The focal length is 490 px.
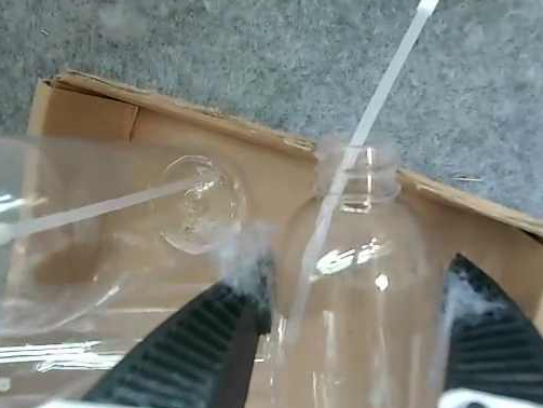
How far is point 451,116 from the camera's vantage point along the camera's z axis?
5.77 inches

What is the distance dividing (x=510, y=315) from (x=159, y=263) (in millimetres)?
125

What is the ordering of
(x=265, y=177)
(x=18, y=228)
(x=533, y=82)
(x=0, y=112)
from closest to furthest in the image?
(x=18, y=228), (x=533, y=82), (x=265, y=177), (x=0, y=112)

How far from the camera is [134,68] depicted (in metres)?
0.181

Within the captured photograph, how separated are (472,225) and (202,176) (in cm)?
9.0

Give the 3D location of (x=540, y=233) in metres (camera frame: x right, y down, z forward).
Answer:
(0.060, 0.007, 0.107)

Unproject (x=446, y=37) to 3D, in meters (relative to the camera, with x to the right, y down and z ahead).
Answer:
(0.053, -0.050, 0.145)

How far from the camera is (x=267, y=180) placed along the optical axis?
0.166 m

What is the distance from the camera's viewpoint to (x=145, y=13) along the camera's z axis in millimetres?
178

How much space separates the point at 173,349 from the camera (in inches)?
3.90

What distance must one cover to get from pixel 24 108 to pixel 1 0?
44 mm

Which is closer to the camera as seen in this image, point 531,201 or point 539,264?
point 539,264

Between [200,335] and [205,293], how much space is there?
0.016 metres

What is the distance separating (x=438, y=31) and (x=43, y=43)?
0.486ft

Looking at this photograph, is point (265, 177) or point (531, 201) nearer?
point (531, 201)

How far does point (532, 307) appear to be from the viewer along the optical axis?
4.33 inches

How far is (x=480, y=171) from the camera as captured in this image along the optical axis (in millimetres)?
145

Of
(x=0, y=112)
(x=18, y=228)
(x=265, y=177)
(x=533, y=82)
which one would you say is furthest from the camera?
(x=0, y=112)

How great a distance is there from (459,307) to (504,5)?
9.1 cm

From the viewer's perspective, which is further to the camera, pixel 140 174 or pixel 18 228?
pixel 140 174

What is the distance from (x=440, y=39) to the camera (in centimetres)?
14.5

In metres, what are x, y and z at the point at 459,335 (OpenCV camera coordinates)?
(0.037, 0.026, 0.095)

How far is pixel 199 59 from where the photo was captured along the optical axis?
0.172 meters
